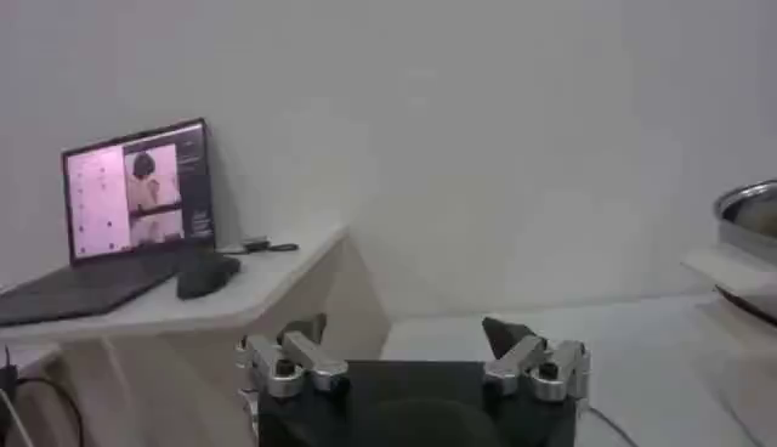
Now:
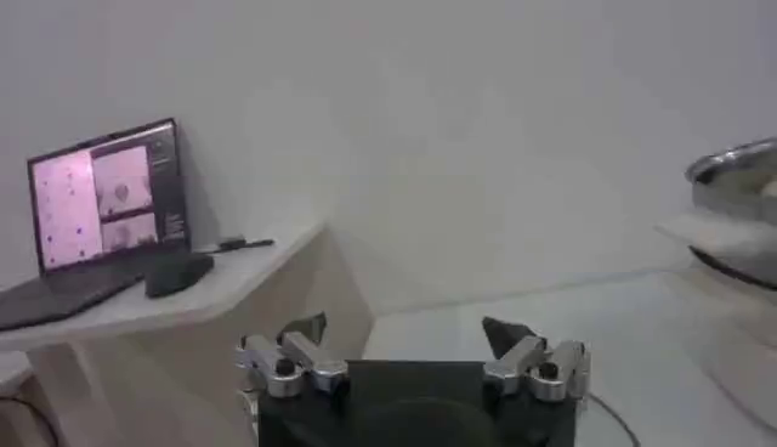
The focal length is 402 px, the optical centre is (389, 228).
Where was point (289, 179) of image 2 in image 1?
[313, 183]
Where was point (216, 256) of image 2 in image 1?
[242, 259]
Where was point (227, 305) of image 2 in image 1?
[255, 312]
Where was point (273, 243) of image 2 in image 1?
[298, 248]
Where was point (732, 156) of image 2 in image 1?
[761, 189]
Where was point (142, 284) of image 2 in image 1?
[172, 285]
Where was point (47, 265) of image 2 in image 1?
[78, 254]
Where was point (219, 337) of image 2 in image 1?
[237, 332]
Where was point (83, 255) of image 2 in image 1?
[112, 247]
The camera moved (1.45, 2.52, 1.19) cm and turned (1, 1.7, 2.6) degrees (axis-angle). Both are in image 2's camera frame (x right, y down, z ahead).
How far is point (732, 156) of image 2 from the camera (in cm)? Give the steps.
In image 1: (761, 189)
Lens distortion: small
Without the rotation = (761, 189) rotated by (-1, -1.7, -2.6) degrees = (737, 181)
Shift in y = 181 - 156 = 25 px
Pixels from centre = 181 - 228 = -47 px
Depth = (focal length * move down - pixels from centre * move ahead) / shift = (402 * 2.52 - (-47) * 1.19) / 25 = (1013.04 - (-55.93)) / 25 = 1068.97 / 25 = 42.8 cm
